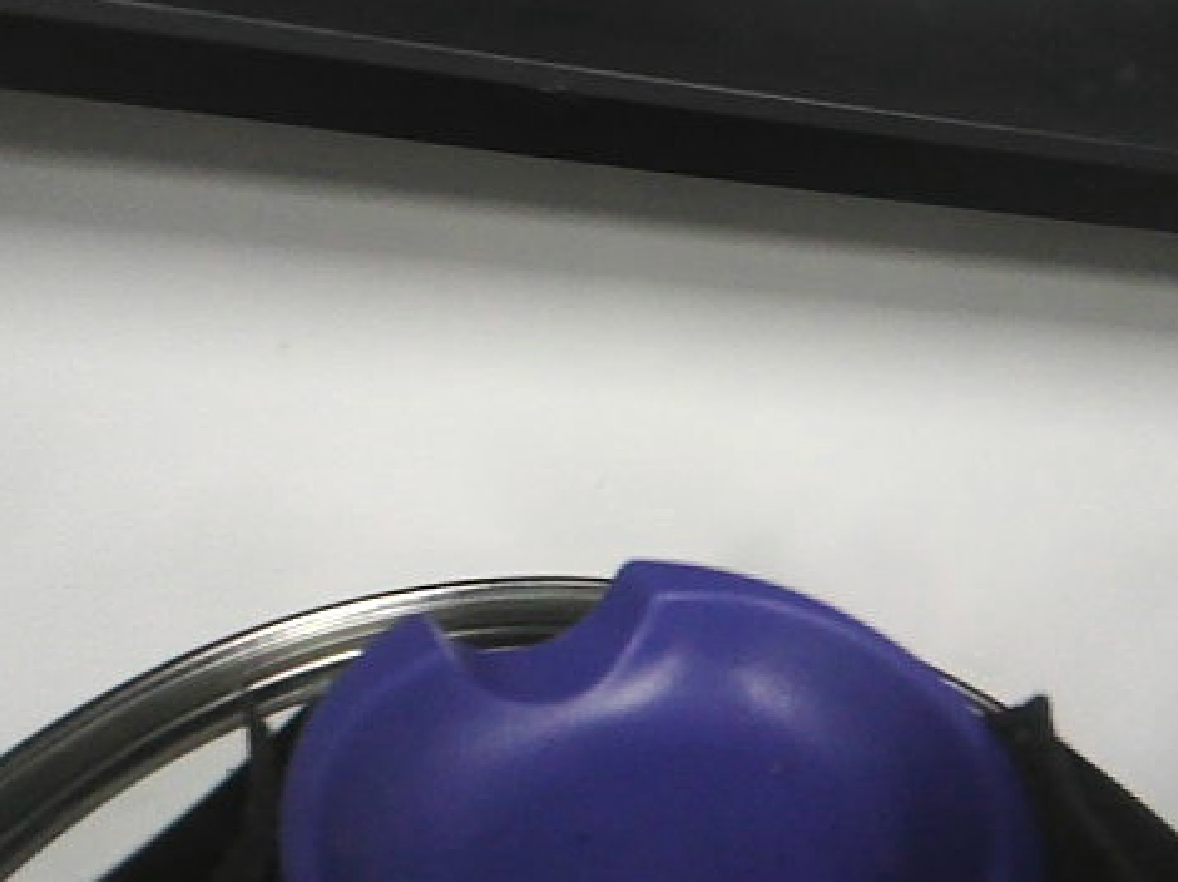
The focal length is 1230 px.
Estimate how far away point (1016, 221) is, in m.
0.421
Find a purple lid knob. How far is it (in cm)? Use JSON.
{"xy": [705, 840], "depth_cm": 10.1}
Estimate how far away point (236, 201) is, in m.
0.352
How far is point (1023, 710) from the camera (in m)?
0.107
